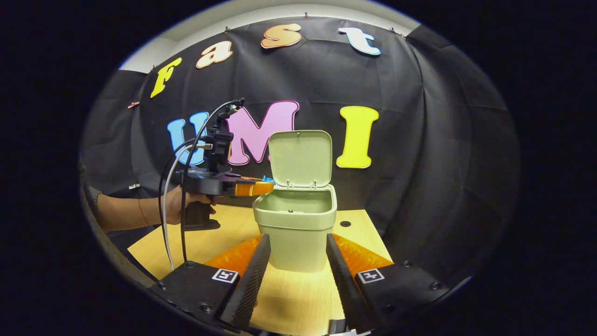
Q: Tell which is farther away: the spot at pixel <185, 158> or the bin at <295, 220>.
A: The spot at pixel <185, 158>.
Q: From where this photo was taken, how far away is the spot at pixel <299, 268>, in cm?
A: 33.2 cm.
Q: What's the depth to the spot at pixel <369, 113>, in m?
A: 0.492 m.
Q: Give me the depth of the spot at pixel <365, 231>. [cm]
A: 53.5 cm.
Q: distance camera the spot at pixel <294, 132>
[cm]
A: 40.1 cm.
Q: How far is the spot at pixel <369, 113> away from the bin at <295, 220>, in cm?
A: 50.9 cm.
